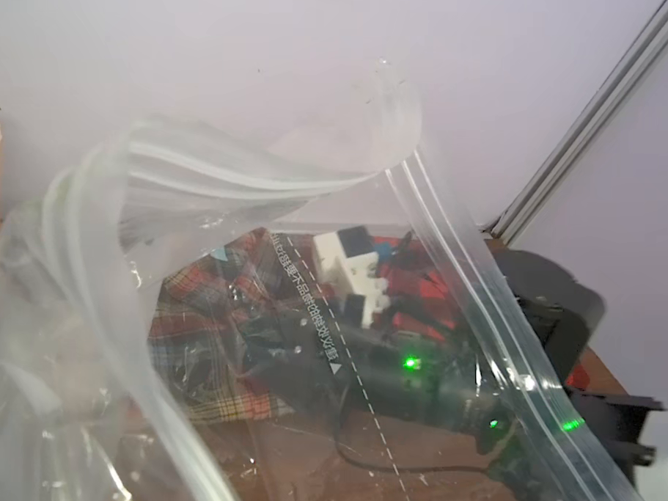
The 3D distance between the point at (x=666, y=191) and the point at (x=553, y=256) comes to 17.2 centimeters.
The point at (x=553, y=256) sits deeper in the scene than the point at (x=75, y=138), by 37.3 centimeters.
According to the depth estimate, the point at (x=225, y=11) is 46.6 centimeters from the camera.
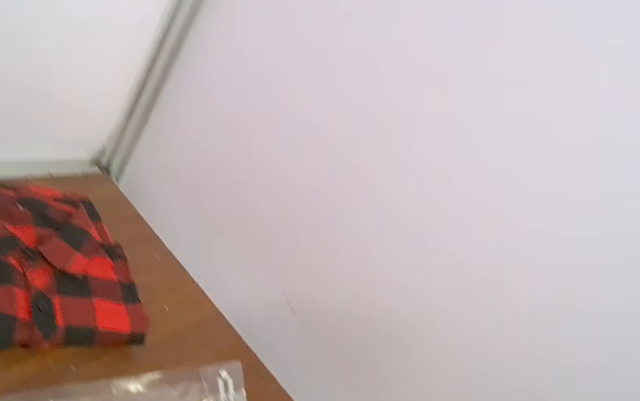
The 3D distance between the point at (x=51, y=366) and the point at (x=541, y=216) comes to 48.5 centimeters.
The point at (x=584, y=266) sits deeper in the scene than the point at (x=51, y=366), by 7.6 centimeters.
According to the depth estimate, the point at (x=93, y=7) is 60.8 centimeters from the camera.
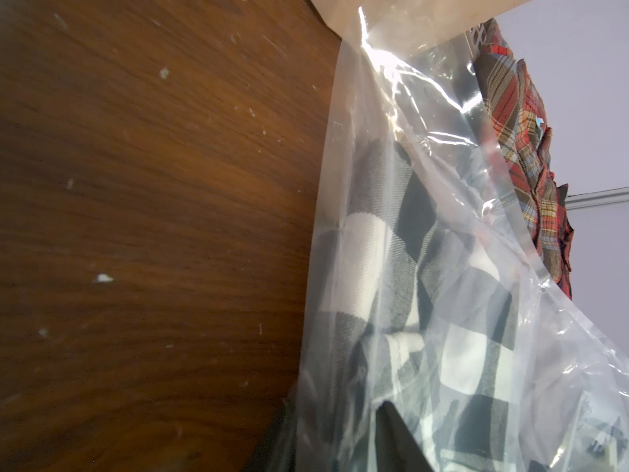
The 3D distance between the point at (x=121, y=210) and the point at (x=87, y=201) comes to 0.8 centimeters.
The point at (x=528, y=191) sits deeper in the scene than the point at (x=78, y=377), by 22.6 centimeters.
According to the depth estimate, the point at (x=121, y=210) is 9.0 centimeters from the camera.
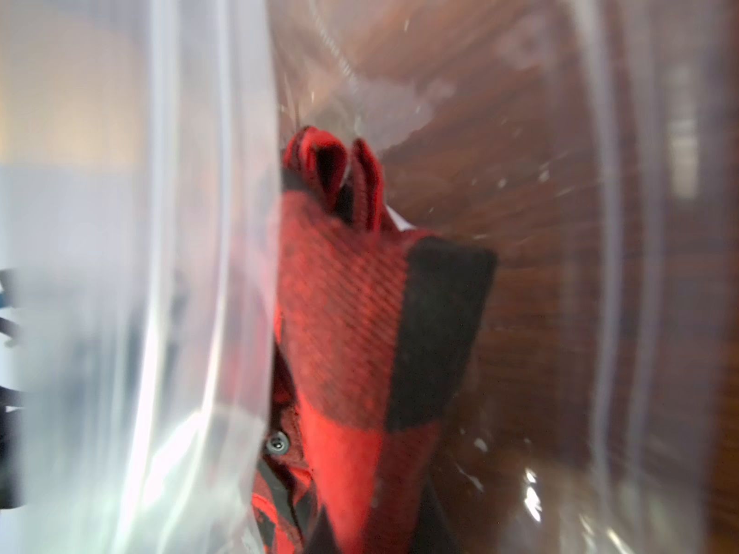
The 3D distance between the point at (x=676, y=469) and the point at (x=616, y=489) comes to 1.6 centimeters.
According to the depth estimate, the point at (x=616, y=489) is 9.2 centimeters from the camera.
